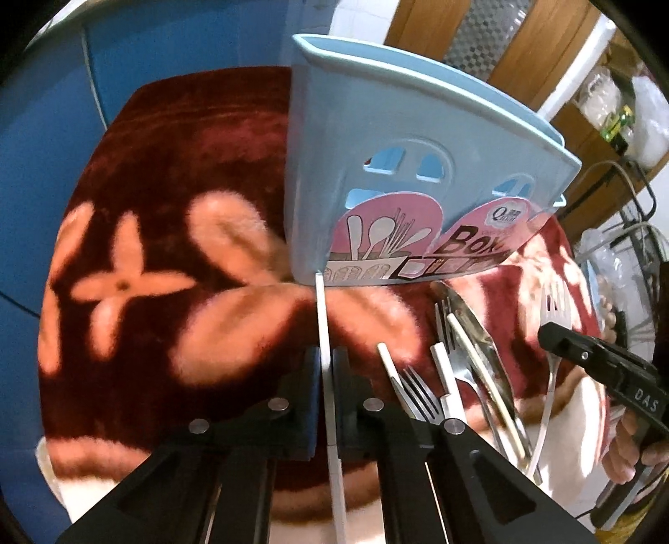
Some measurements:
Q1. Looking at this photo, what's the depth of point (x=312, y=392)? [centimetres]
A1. 8.6 centimetres.

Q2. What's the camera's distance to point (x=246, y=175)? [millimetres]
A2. 163 millimetres.

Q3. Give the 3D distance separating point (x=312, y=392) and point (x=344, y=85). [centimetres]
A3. 9.5 centimetres.

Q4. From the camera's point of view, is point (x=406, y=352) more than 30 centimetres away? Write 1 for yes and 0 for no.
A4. 0

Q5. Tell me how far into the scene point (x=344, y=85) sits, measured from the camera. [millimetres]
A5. 50 millimetres.

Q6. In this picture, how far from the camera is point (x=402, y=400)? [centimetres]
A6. 12.4 centimetres.

